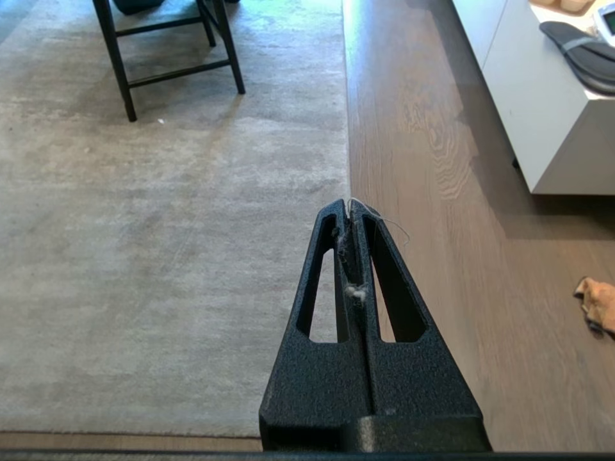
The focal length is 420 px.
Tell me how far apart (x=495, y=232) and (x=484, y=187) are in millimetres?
171

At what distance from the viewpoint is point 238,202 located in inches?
48.34

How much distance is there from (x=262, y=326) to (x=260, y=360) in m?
0.09

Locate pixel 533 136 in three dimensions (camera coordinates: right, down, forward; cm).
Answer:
(59.7, -24.8, 108.6)

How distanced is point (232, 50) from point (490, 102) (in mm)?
945

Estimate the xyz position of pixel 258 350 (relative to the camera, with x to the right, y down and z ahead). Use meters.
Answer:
(-0.112, 0.275, 0.954)

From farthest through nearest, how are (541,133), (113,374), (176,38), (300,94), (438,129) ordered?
(176,38), (300,94), (438,129), (541,133), (113,374)

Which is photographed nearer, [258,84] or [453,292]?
[453,292]

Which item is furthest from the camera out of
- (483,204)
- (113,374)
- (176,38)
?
(176,38)

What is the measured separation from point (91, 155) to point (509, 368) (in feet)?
4.43

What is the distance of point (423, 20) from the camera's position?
1893mm

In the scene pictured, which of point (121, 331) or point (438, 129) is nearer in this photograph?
point (121, 331)

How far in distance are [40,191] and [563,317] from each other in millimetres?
1490

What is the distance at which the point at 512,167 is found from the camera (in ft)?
4.31

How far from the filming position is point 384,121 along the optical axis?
1.45 m

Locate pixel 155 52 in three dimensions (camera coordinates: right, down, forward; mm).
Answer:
(-620, -731, 1710)

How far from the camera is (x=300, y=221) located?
1183 millimetres

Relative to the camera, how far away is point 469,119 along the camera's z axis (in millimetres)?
1459

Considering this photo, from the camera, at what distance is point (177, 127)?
1.43 meters

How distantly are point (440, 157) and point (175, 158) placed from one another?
85.2 centimetres

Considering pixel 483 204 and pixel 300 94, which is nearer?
pixel 483 204

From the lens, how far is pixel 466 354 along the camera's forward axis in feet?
3.10

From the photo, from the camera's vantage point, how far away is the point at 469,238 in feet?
3.76
